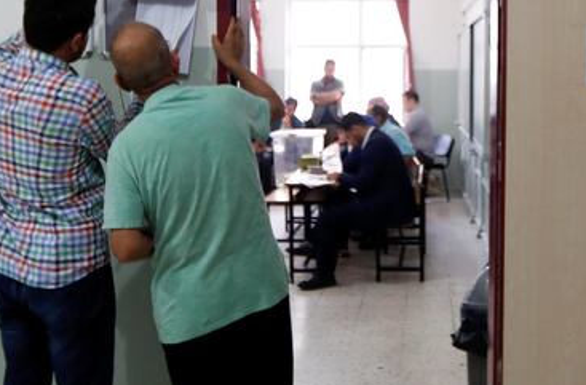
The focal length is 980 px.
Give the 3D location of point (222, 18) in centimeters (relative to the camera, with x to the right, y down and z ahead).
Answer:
(-22, -56, 317)

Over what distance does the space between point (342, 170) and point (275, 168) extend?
1.11m

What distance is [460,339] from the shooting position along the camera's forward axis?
12.4 ft

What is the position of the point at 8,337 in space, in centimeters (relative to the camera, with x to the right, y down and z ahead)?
(-77, 40, 274)

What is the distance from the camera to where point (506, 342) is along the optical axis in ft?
10.1

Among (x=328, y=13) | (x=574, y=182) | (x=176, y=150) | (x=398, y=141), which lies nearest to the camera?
(x=176, y=150)

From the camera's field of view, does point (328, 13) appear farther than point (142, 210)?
Yes

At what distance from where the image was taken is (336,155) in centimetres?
900

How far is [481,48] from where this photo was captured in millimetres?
8995

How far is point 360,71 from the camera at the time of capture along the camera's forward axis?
42.3ft

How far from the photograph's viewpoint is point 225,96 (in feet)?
8.37

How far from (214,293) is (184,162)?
34cm

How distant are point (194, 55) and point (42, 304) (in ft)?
3.23

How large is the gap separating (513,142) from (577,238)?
364 mm

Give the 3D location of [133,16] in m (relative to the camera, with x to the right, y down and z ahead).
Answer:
(-0.51, -0.56, 3.19)

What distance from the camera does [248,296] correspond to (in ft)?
8.37

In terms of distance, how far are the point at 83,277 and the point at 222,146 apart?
0.53 meters

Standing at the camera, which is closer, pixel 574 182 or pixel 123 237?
pixel 123 237

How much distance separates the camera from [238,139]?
2523 mm

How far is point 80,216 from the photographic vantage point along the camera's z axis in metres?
2.64

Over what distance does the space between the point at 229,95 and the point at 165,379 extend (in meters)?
1.15

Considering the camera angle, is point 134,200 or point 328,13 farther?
point 328,13

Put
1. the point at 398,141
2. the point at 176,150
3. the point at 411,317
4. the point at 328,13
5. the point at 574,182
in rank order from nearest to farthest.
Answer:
1. the point at 176,150
2. the point at 574,182
3. the point at 411,317
4. the point at 398,141
5. the point at 328,13
